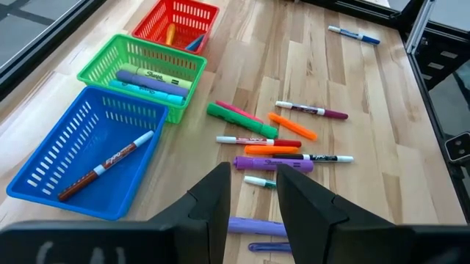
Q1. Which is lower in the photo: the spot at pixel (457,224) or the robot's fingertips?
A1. the spot at pixel (457,224)

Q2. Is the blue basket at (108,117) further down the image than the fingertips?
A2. no

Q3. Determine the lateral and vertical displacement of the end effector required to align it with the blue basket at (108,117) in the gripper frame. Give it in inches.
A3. left 7.8 inches / down 1.5 inches

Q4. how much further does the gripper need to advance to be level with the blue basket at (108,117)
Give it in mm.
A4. 236 millimetres

